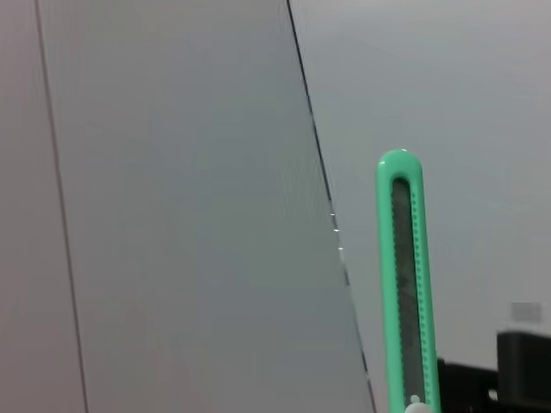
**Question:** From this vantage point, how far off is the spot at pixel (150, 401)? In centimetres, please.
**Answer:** About 48.3 cm

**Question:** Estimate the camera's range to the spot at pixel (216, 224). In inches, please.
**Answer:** About 24.1 in

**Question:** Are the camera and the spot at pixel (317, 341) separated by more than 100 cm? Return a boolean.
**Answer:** False

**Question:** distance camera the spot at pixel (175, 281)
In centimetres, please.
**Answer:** About 54.3 cm

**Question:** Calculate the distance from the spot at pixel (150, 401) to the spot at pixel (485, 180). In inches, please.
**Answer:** About 17.6 in

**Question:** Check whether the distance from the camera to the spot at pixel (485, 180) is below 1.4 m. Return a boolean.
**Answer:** True

